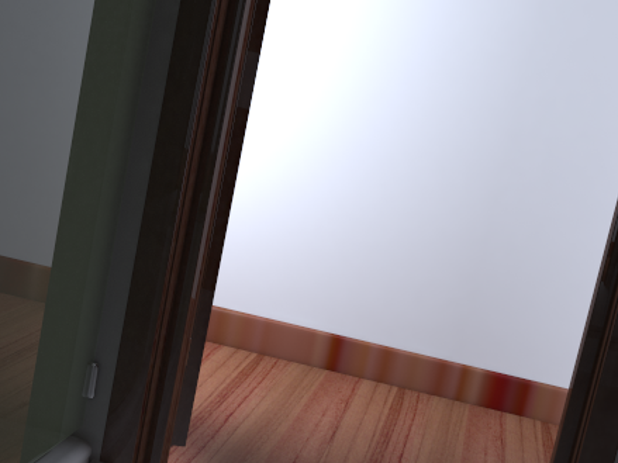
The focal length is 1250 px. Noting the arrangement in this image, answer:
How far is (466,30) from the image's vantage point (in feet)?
11.7

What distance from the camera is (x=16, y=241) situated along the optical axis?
1694 mm

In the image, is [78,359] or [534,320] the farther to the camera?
[534,320]

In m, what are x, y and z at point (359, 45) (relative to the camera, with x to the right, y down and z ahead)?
(0.15, -0.53, 3.63)

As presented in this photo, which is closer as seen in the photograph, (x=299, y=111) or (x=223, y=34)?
(x=223, y=34)

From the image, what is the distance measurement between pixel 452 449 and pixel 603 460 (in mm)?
1120

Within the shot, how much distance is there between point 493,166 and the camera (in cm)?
360

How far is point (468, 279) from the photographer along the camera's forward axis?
3.64m

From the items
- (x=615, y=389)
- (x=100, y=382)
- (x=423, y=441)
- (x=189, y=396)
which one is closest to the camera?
(x=615, y=389)

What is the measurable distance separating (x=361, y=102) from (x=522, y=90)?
0.46 meters

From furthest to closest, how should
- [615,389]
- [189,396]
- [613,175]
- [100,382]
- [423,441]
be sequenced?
[613,175], [423,441], [189,396], [100,382], [615,389]

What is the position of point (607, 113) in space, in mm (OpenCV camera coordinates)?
(843, -332, 3534)

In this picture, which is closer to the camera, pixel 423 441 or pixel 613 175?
pixel 423 441

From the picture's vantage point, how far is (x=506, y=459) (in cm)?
316

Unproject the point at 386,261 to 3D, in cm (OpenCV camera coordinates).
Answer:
(23, 9, 368)

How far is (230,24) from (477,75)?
1557mm

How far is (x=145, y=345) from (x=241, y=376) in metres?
1.31

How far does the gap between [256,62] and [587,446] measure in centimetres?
88

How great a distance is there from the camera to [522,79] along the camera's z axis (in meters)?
3.56

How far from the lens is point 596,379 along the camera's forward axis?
2.06m

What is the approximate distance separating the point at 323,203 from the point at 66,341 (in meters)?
1.76

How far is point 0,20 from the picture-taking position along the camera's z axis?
1503 mm

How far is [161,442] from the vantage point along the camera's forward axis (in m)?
2.25
